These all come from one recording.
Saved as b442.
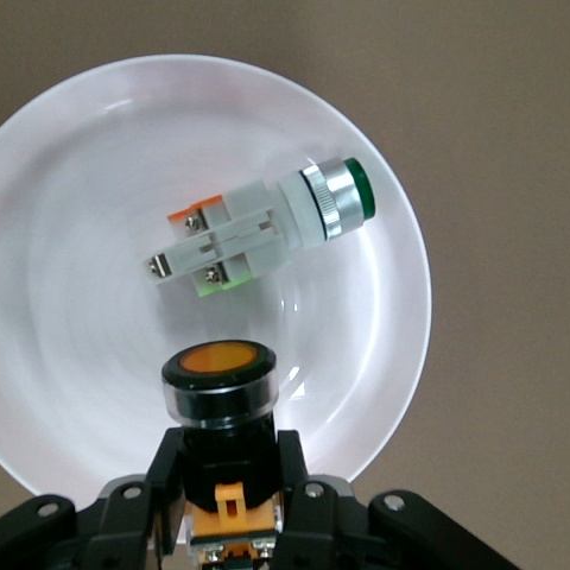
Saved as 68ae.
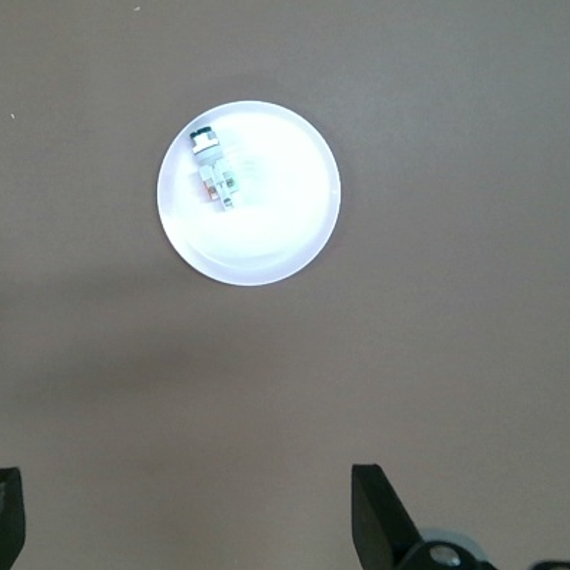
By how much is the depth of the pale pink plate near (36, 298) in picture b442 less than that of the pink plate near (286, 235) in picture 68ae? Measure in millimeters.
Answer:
398
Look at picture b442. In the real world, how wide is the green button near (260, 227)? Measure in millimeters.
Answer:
28
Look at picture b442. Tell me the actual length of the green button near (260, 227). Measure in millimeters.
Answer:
80
